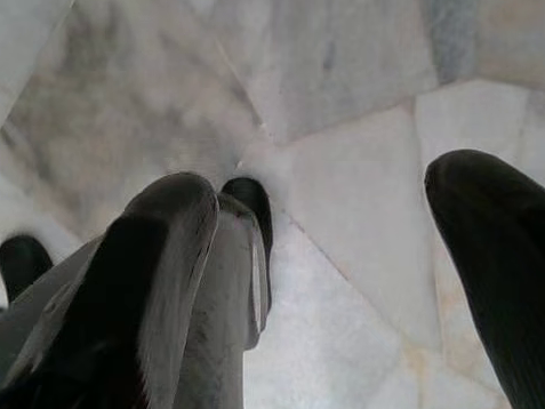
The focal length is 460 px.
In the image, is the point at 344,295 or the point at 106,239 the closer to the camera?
the point at 106,239

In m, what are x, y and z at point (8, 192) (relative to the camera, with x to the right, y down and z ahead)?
(-0.367, -0.017, 0.630)

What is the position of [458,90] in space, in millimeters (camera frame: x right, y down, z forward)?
(247, -152, 623)

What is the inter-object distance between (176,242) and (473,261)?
0.053 m

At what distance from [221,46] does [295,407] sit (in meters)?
0.506

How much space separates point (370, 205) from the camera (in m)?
0.634

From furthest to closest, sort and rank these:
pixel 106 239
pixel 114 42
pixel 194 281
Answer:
pixel 114 42
pixel 194 281
pixel 106 239

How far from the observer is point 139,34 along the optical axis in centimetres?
61.5

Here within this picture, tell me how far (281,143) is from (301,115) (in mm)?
45

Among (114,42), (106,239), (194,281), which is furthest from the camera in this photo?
(114,42)

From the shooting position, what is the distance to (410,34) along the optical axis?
24.26 inches

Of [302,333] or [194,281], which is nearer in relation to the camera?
[194,281]

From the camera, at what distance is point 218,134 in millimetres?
625

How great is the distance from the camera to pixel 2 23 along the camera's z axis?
61.4cm

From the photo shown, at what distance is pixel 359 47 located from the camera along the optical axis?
61.7 centimetres

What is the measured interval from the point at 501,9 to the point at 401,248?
13.44 inches

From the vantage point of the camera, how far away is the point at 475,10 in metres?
0.614

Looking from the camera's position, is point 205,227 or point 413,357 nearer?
point 205,227

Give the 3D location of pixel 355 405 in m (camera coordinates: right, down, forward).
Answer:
(0.115, 0.277, 0.658)

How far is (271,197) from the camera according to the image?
632 millimetres

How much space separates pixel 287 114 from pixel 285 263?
201 mm

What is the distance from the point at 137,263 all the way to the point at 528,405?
62 mm

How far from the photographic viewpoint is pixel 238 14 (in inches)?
24.15
